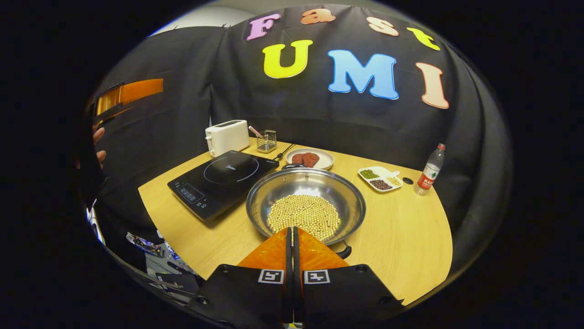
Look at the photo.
Need the farther of the wooden counter seen at (401, 246) and the divided dish seen at (381, 178) from the camera.
A. the wooden counter
B. the divided dish
B
Need the farther of the point at (357, 72) and the pot seen at (305, 201) from the camera.
A. the pot seen at (305, 201)
B. the point at (357, 72)
B
Need the farther of the white toaster seen at (226, 137) and the induction cooktop seen at (223, 180) from the camera.
A. the induction cooktop
B. the white toaster
B
Need the farther of the point at (321, 219) and the point at (318, 156) from the camera.
A. the point at (318, 156)
B. the point at (321, 219)
A
Need the farther of the point at (378, 99) and the point at (207, 110) from the camera.
A. the point at (207, 110)
B. the point at (378, 99)
A
Need the farther of the point at (385, 79) and the point at (335, 78) from the camera.
A. the point at (385, 79)
B. the point at (335, 78)
B
How far do you reckon the induction cooktop seen at (223, 180) is from the divided dish seen at (381, 178)?
A. 54.2 cm
B. 34.3 cm
C. 21.7 cm
A
Based on this photo, what's the distance between the pot seen at (305, 201) and the wooden counter seen at (401, 246)?
A. 28.8 cm
B. 54.5 cm
C. 15.2 cm
D. 8.1 cm
A
